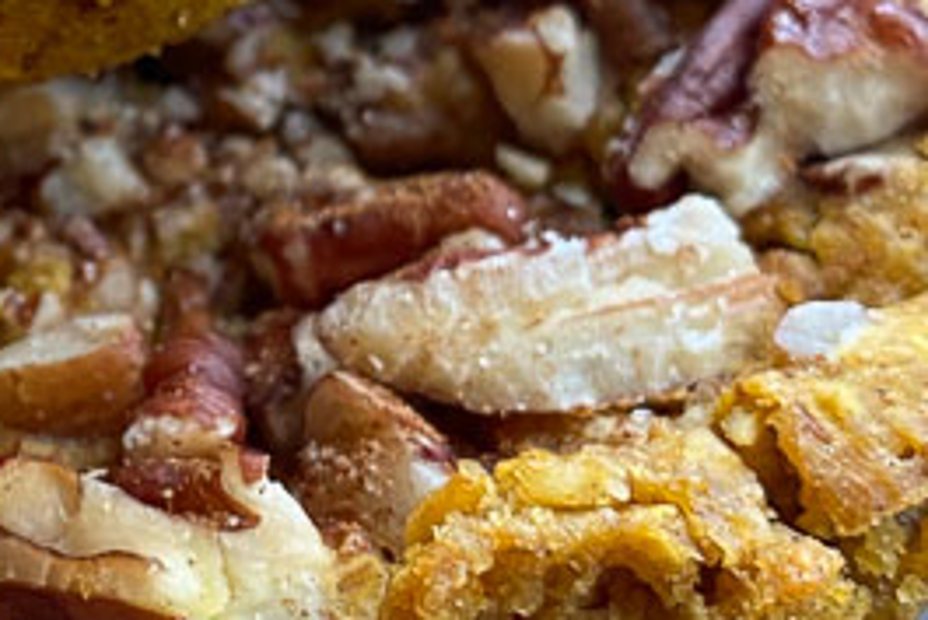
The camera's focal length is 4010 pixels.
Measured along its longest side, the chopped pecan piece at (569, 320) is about 21 mm.
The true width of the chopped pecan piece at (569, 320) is 8 mm.
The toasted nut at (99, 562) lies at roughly 183 mm from the camera.
